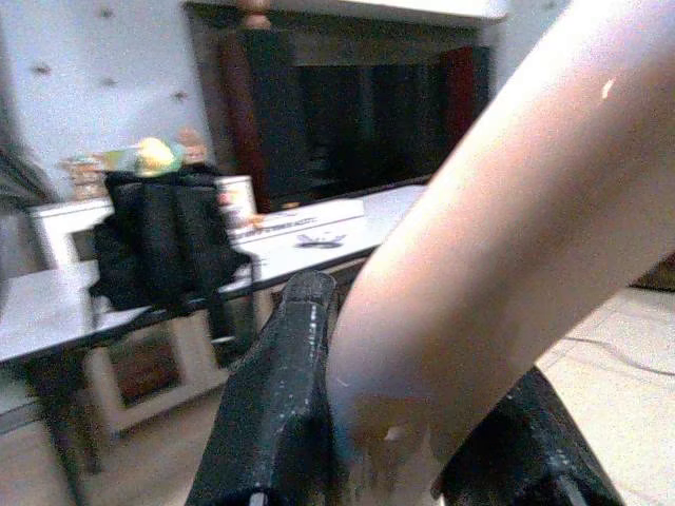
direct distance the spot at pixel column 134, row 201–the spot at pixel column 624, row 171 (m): 0.84
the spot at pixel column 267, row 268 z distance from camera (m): 1.04
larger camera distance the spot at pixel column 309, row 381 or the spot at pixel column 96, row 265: spot at pixel column 96, row 265
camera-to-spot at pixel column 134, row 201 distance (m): 0.78
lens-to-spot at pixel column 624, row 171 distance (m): 0.05
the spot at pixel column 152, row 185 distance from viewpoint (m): 0.78
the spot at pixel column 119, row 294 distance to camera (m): 0.79
